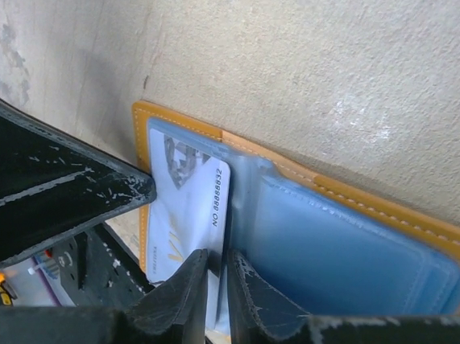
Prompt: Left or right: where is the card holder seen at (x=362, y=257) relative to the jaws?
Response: right

